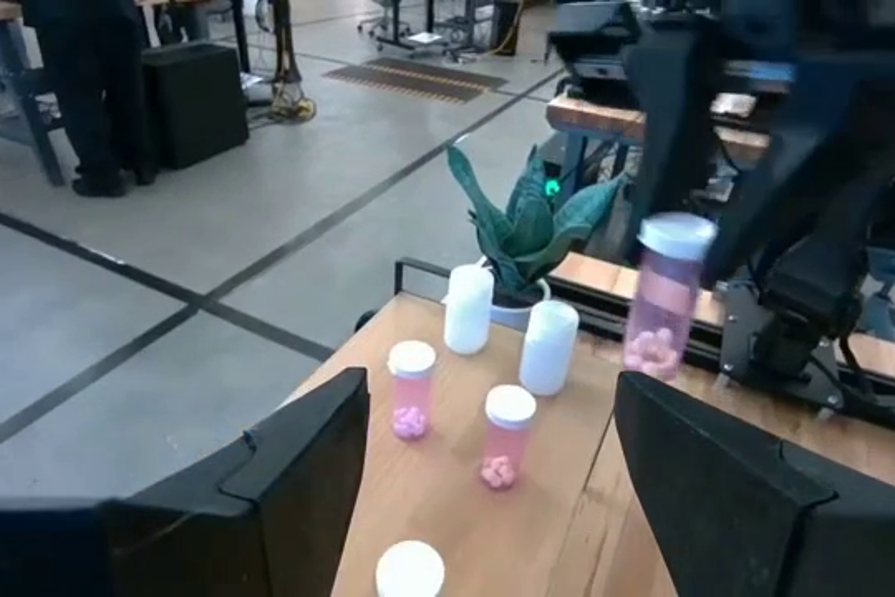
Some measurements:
Prompt: As a shutter curtain closes across the frame starting from the left, which is hidden last, the pink medicine bottle at (677, 234) or the white-capped bottle at (471, 287)?
Response: The pink medicine bottle.

Prompt: To centre the pink medicine bottle at (677, 234) in view, should the wrist camera pan right or left?
Response: Right.

Prompt: Lowering the maximum range of a depth filter until one of the white-capped bottle at (471, 287) or the pink medicine bottle at (677, 234) is dropped, which goes first?
Response: The white-capped bottle.

Prompt: Suppose the picture is drawn on a screen starting at its top row. Which shows up first, the white cap at (411, 563) or the white-capped bottle at (471, 287)?
Response: The white-capped bottle.

